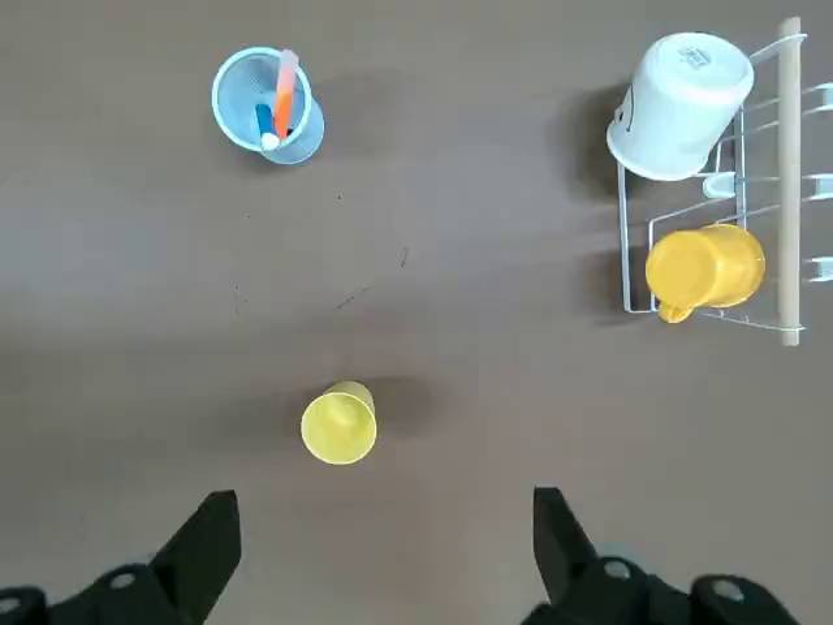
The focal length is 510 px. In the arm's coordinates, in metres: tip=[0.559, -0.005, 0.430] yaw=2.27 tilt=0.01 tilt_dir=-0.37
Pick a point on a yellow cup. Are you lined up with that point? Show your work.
Yellow cup: pixel (340, 426)
Where the gripper would land: (416, 317)
Error right in the image ≈ -0.087 m
Error up in the image ≈ -0.120 m
Image right, in the arm's axes = (cos(yaw), sin(yaw)) = (cos(2.27), sin(2.27)) = (-0.644, 0.765)
Image up, in the arm's axes = (-sin(yaw), cos(yaw)) = (-0.765, -0.644)
Move = error right * image right + error up * image up = -0.087 * (-0.644, 0.765) + (-0.120) * (-0.765, -0.644) = (0.148, 0.011) m
New position = tip + move = (0.559, -0.005) + (0.148, 0.011) = (0.707, 0.006) m
Distance to move = sqrt(0.148^2 + 0.011^2) = 0.148 m
Lined up (within 0.02 m)? 0.148 >= 0.02, so no
